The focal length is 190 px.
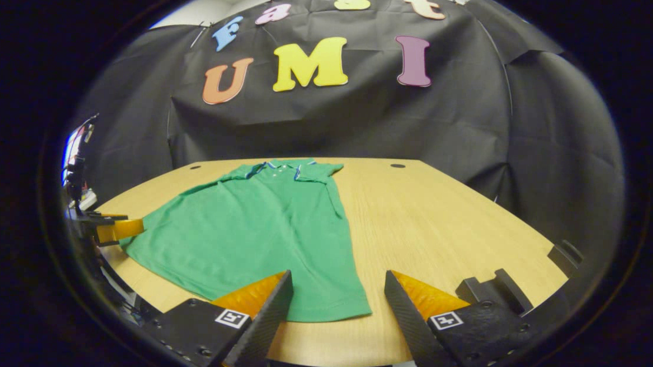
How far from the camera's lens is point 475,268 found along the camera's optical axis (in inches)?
5.78

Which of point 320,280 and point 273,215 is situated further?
point 273,215

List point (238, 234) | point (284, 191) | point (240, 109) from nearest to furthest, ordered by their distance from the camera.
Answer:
point (238, 234), point (284, 191), point (240, 109)

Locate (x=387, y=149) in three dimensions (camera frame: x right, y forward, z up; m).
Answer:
(0.259, 0.766, 0.169)

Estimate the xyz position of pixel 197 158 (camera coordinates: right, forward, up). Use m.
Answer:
(-0.753, 0.889, 0.176)

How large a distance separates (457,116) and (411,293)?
810 mm

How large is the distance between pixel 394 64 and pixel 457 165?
55.8 cm

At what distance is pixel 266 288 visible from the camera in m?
0.11

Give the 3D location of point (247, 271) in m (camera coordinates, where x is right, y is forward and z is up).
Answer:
(-0.091, 0.174, -0.109)

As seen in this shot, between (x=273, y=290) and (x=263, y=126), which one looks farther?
(x=263, y=126)

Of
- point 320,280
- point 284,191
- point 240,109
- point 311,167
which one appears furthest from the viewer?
point 240,109

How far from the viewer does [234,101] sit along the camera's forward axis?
76.7 centimetres

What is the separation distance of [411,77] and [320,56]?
411 millimetres

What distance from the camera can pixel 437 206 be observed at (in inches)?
12.20

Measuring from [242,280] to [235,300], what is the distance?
87 millimetres

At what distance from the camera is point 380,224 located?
0.27 meters

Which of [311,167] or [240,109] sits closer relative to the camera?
[311,167]

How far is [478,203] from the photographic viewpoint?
12.03 inches

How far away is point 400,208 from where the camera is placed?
315 millimetres

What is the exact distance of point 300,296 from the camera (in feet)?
0.47

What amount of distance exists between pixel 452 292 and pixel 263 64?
3.526ft

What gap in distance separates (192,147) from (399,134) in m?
1.10

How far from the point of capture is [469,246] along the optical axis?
0.19m
